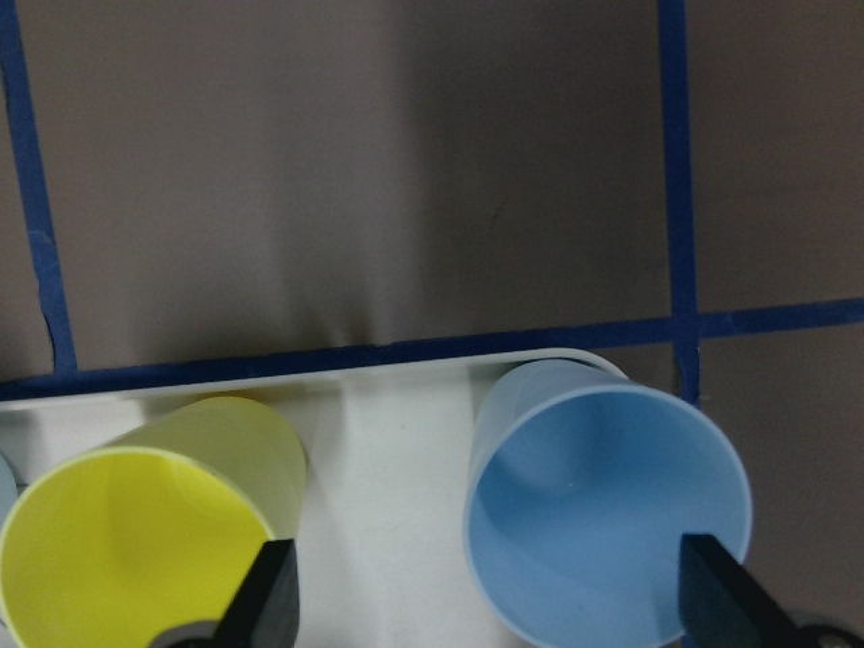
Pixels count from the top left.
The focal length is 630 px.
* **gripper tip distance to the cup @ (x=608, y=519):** 75 millimetres.
